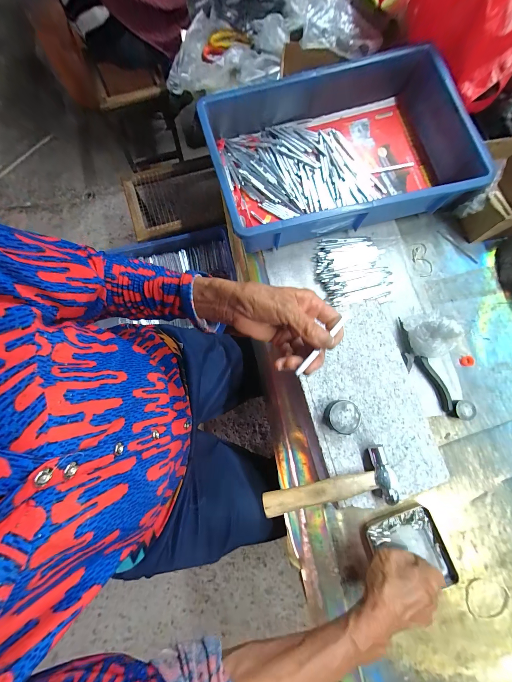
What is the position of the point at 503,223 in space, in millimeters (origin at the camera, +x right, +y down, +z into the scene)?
(418, -198, 412)

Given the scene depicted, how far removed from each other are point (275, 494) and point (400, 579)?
16.8 centimetres

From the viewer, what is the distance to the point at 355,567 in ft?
1.103

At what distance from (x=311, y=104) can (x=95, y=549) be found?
72.7 centimetres

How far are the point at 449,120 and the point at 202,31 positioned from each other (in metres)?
0.697

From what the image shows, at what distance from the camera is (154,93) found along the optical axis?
0.957m

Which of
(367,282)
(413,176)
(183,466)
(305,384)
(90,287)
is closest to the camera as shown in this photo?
(90,287)

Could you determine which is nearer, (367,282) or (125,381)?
(125,381)

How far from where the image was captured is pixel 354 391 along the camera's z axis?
0.315 m

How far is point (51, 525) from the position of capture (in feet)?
0.543

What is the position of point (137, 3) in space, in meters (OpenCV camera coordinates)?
(-0.410, -1.169, 0.845)

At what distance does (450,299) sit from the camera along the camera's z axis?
0.436 meters

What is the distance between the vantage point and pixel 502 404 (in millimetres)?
395

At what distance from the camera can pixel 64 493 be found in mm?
180

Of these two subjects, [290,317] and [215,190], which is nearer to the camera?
[290,317]

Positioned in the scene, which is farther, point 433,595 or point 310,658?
point 433,595

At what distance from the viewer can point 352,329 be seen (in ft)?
1.091

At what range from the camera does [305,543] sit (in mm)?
352

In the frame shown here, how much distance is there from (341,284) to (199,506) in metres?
0.428

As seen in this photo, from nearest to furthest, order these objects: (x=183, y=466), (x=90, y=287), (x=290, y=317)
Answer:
(x=290, y=317), (x=90, y=287), (x=183, y=466)

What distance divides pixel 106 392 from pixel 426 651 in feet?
1.691

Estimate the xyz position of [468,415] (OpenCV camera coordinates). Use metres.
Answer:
(0.324, 0.113, 0.373)

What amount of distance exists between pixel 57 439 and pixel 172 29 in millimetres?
1327
